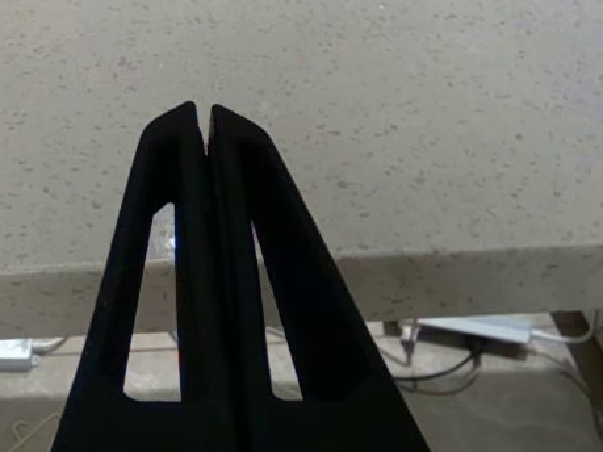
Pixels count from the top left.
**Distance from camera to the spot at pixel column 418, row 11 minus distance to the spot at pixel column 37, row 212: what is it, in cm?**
approximately 14.1 centimeters

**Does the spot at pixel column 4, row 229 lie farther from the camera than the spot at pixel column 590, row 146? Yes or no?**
no

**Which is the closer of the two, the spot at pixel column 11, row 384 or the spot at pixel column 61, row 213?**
the spot at pixel column 61, row 213

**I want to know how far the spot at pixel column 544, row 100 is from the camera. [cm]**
approximately 41.9 centimeters

